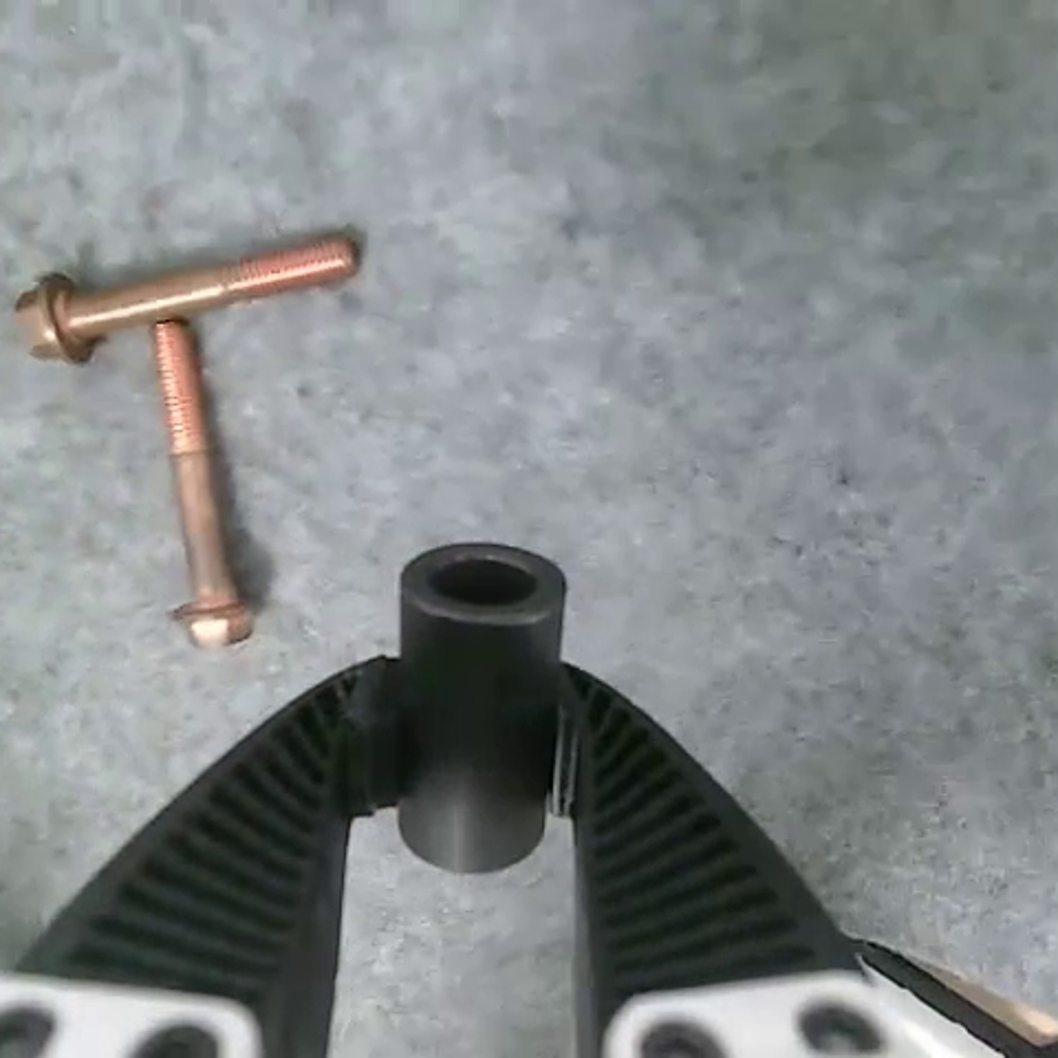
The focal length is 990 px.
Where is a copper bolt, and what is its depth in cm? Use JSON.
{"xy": [65, 318], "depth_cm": 22.1}
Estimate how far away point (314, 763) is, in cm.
10.8
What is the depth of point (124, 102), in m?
0.221
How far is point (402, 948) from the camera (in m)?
0.264
